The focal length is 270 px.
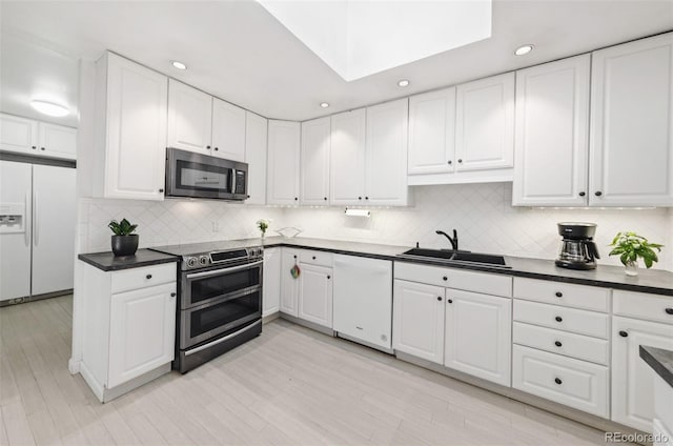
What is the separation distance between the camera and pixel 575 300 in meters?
1.72

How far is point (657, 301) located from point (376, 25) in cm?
266

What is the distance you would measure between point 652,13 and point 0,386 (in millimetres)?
4930

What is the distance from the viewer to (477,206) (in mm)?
2615

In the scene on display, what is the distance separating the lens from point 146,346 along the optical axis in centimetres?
203

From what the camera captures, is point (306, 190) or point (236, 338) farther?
point (306, 190)

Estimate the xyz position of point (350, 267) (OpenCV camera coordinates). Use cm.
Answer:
(14, 44, 270)

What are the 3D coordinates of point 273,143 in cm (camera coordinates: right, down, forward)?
(-80, -101, 346)

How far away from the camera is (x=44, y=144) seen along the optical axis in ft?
12.0

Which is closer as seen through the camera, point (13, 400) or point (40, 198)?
point (13, 400)

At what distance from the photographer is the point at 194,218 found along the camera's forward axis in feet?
9.82

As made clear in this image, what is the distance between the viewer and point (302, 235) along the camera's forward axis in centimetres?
391

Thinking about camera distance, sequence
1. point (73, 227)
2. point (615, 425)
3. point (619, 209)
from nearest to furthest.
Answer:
point (615, 425)
point (619, 209)
point (73, 227)

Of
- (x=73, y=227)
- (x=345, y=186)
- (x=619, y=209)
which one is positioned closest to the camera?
(x=619, y=209)

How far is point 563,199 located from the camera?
6.63 feet

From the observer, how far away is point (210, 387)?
2.05 meters

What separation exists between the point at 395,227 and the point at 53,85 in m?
3.78

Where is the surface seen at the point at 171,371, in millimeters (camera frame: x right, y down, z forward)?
(-1356, 1226, 2242)

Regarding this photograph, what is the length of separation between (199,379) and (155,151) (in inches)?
74.8

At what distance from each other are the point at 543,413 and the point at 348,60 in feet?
10.1

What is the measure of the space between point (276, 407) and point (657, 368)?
192 centimetres

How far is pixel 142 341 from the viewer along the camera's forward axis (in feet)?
6.58

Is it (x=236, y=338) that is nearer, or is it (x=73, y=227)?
(x=236, y=338)
